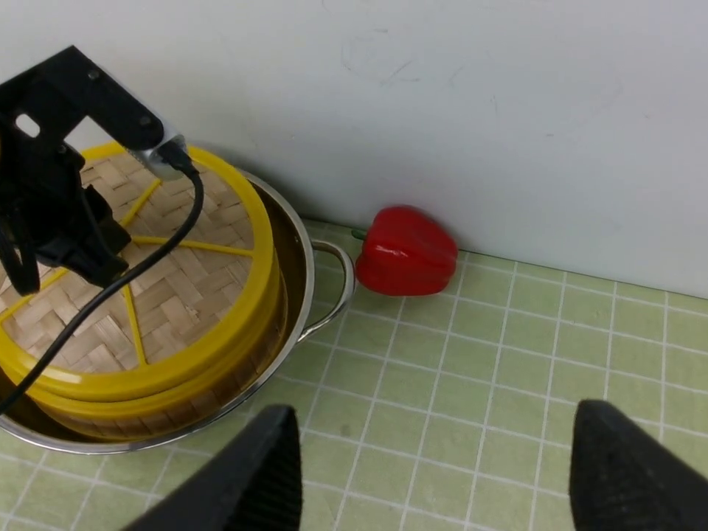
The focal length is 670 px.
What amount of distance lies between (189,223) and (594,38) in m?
0.311

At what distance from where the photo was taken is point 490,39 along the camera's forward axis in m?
0.451

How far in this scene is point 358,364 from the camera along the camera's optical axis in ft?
1.935

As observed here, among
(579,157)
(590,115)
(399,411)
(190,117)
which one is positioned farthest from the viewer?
(190,117)

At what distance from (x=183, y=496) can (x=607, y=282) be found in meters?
0.601

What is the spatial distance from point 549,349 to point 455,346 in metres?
0.085

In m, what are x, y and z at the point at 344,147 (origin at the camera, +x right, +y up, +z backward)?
(-0.008, 0.102, -0.582)

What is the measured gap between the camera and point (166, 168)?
0.453 metres

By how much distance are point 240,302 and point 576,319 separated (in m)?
0.305

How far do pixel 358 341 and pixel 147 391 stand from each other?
7.43 inches

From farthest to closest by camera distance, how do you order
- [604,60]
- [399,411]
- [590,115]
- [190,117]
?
[190,117]
[399,411]
[590,115]
[604,60]

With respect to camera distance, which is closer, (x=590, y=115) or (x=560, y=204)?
(x=590, y=115)

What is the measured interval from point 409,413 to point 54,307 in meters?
0.287

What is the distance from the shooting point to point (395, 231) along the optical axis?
58.3 cm

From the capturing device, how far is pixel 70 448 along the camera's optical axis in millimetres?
480

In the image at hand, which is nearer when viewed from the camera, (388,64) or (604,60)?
(604,60)

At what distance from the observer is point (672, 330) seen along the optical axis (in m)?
0.593

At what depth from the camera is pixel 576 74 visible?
45.2 cm

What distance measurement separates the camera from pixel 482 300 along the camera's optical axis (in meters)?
0.620

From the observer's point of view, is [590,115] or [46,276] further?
[46,276]

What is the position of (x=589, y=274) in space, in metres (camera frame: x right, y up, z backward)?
(0.228, -0.009, -0.631)

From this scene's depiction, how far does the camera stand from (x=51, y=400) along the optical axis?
499 millimetres

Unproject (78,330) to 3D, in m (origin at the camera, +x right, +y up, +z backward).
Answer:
(-0.199, -0.048, -0.509)
